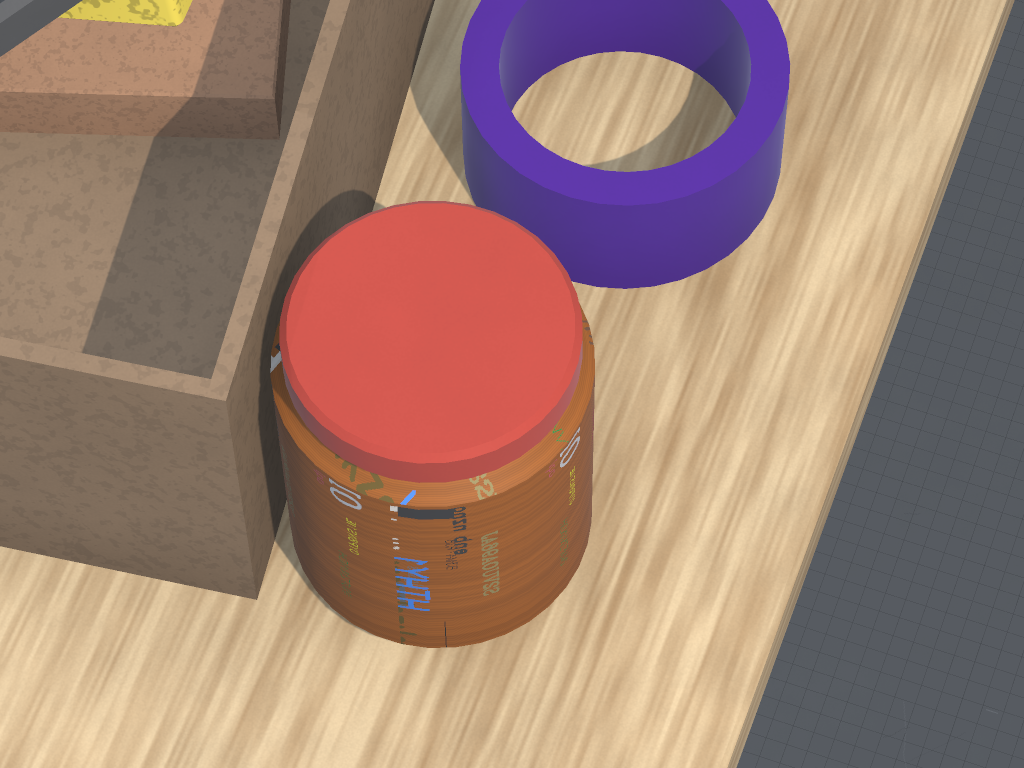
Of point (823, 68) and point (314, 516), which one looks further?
point (823, 68)

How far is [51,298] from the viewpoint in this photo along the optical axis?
1.12m

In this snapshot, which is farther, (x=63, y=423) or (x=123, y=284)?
(x=123, y=284)

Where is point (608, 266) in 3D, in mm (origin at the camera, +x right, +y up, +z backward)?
(29, 36, -1115)

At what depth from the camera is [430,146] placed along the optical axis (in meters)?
1.15

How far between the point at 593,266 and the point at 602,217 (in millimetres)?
29

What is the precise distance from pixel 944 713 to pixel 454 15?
888 mm

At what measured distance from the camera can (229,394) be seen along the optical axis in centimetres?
97.4

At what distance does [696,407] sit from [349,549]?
0.14 meters

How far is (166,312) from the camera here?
1.12 m

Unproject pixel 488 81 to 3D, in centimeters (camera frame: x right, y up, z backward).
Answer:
(-0.7, 9.1, -110.6)

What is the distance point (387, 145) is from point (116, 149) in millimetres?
85

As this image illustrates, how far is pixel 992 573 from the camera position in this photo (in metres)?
2.02

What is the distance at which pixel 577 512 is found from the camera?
1040mm

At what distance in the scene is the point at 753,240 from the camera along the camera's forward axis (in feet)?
3.72

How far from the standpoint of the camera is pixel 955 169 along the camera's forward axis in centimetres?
214.4

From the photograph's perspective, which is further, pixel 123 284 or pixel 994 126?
pixel 994 126

